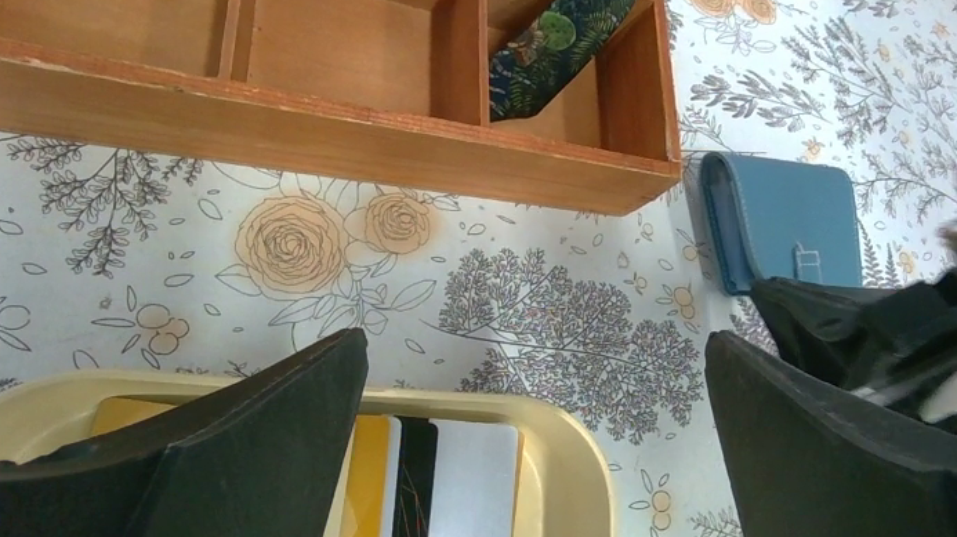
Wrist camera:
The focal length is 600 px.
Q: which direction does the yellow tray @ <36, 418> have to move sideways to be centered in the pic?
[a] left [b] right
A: [b]
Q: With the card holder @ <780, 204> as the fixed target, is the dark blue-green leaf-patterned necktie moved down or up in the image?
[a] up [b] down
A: [b]
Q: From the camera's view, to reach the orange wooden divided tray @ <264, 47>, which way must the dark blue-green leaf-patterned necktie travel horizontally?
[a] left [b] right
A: [a]
